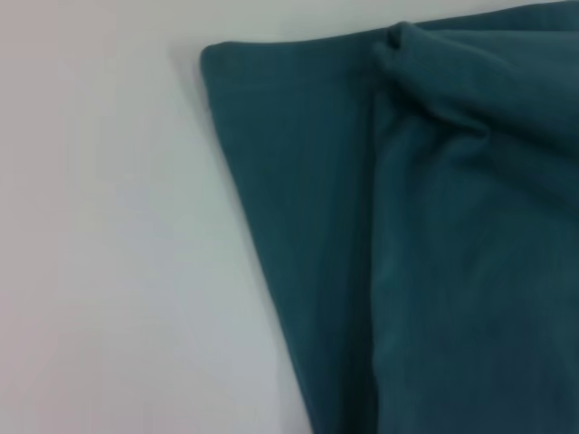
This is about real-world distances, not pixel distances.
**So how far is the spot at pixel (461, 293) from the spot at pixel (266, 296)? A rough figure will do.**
79 mm.

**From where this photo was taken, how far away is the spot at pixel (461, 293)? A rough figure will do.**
220 mm.

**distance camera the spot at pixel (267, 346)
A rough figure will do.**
197 mm.

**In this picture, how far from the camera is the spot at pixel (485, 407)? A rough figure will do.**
206 mm.

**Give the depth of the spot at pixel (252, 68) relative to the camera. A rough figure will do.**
233 mm.

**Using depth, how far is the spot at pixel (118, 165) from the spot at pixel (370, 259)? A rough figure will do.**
103 mm.

